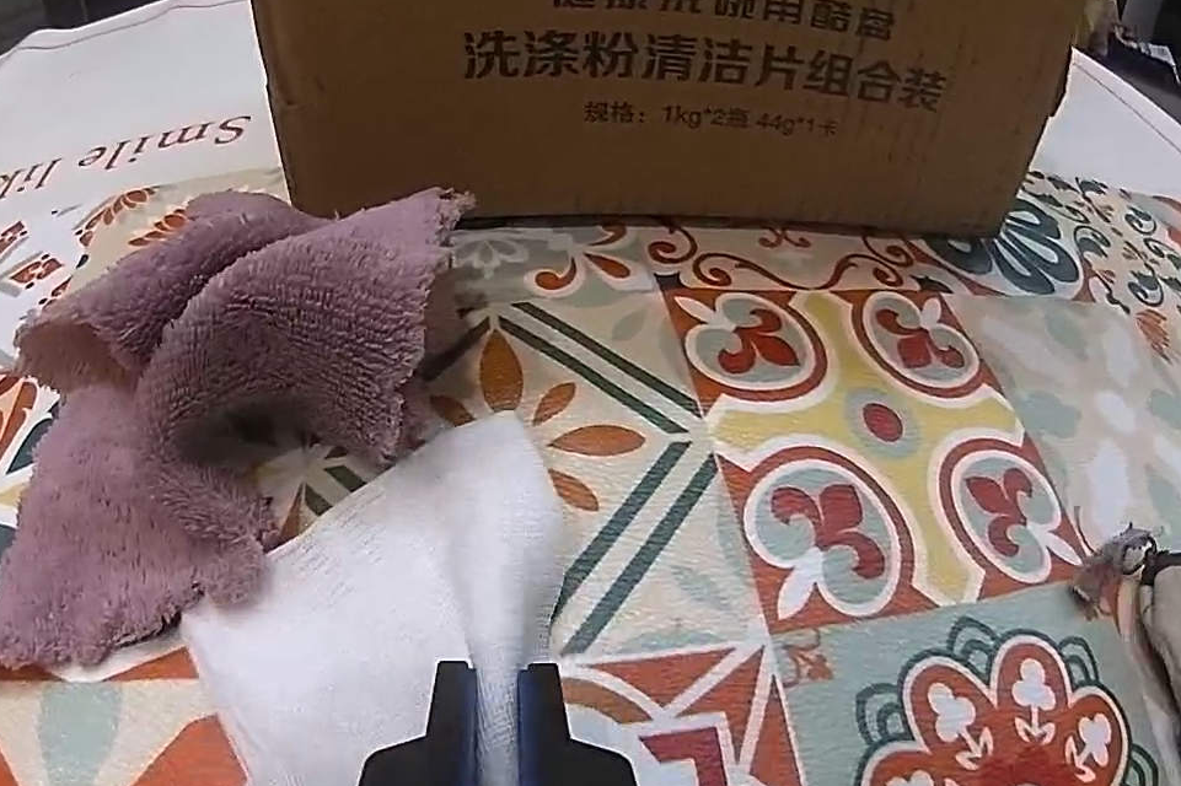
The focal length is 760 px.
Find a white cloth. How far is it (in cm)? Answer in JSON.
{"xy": [439, 561], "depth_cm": 14.2}
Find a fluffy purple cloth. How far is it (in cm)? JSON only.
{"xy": [268, 306], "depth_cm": 12.4}
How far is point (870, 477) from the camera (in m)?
0.16
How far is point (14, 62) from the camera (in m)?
0.39
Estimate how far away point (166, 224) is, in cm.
22.7
